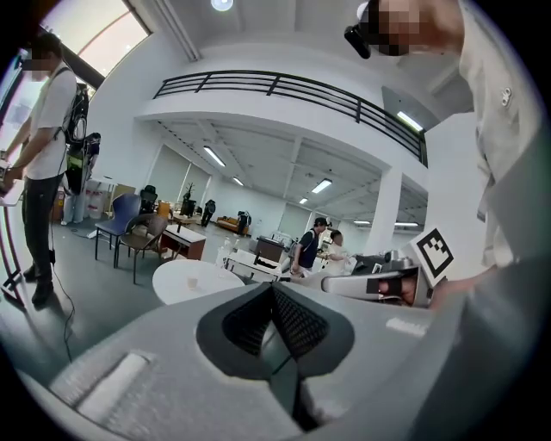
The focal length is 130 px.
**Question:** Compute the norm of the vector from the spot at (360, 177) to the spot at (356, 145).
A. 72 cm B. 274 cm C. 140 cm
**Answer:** C. 140 cm

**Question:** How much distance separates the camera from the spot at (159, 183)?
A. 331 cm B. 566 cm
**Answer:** A. 331 cm

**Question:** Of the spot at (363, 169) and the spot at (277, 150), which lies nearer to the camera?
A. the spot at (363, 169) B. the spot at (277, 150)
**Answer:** A. the spot at (363, 169)

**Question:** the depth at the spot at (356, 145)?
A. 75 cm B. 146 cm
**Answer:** B. 146 cm

